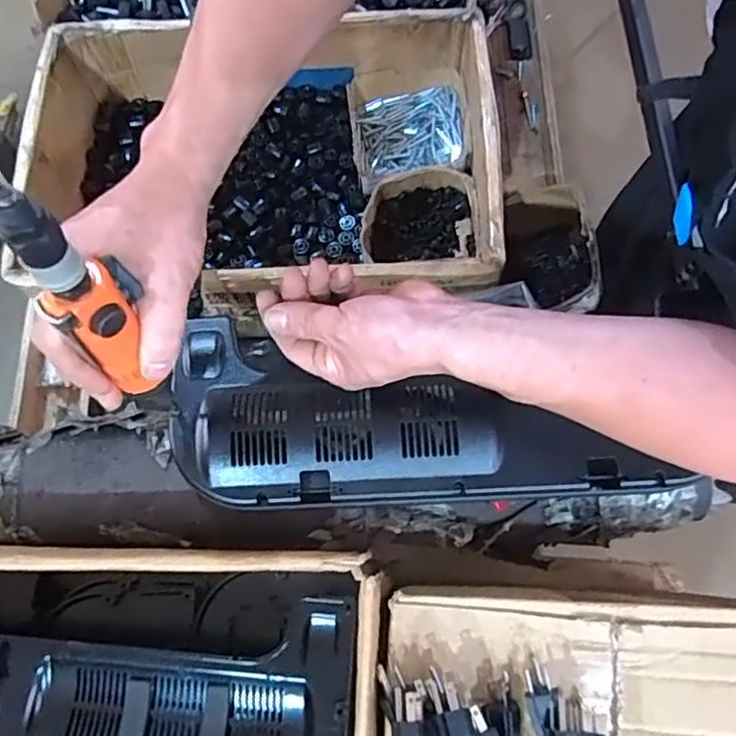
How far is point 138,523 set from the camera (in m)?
0.55

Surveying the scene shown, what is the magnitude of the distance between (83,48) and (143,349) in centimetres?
57.3

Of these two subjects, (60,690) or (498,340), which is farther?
(60,690)

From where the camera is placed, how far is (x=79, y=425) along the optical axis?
585 mm

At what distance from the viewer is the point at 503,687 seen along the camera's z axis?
45.4 cm

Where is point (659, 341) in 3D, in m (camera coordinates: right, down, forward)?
(0.191, -0.017, 0.401)

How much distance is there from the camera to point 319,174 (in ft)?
2.67

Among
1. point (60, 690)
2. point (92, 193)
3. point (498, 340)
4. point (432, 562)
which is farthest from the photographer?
point (92, 193)

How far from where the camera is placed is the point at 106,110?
84.0 cm

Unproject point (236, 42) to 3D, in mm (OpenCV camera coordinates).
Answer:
(-79, -196, 367)

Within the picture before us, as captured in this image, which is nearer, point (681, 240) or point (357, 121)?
point (681, 240)

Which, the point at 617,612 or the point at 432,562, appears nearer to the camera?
the point at 617,612

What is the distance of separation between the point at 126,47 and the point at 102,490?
1.779ft

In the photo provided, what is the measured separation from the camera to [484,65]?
0.69 metres

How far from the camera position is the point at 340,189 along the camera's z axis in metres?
0.82

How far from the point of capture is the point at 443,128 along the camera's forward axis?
80.7 cm

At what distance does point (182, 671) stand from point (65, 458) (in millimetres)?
221

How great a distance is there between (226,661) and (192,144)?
42.4 centimetres

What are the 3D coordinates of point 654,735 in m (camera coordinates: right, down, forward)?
(0.212, 0.272, 0.457)

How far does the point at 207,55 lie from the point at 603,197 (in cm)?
160.6

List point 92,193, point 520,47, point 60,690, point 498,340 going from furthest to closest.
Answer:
1. point 520,47
2. point 92,193
3. point 60,690
4. point 498,340

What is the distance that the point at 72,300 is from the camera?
320 mm

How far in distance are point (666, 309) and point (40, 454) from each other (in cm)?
58.8
